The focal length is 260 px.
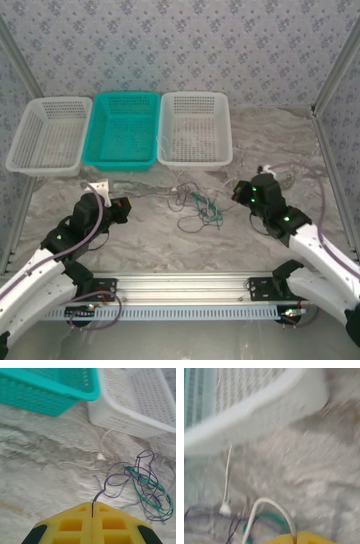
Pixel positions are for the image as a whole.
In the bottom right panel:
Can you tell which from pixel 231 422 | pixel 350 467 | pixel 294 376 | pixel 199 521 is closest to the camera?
pixel 294 376

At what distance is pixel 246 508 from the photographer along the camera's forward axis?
0.311m

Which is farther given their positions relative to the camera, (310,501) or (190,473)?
(190,473)

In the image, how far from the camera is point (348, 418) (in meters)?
0.256

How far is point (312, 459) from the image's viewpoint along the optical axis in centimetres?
27.0

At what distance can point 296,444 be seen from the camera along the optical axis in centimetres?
28.9

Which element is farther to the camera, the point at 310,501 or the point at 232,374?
the point at 232,374

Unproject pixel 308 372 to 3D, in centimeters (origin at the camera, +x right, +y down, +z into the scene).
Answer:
(2.8, -6.4, 19.4)

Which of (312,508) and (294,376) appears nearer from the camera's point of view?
(294,376)

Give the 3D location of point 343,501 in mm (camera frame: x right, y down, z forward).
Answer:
(67, 43, 237)

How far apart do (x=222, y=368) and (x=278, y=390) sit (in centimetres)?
26.3

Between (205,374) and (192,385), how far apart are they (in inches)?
1.39

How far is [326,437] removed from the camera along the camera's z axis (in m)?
0.267

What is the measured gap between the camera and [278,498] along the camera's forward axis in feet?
0.935

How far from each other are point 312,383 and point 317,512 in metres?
0.124

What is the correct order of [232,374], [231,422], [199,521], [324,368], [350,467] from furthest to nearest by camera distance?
[232,374]
[199,521]
[324,368]
[350,467]
[231,422]

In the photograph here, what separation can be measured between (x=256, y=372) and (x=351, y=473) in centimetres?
20.2

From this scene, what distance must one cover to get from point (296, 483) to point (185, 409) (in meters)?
0.203

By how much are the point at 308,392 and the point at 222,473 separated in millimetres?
182

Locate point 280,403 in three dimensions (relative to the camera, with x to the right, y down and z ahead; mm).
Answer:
(7, -45, 222)

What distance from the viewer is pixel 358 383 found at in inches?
10.22

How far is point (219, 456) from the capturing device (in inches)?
14.44

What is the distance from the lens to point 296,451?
28.7 centimetres
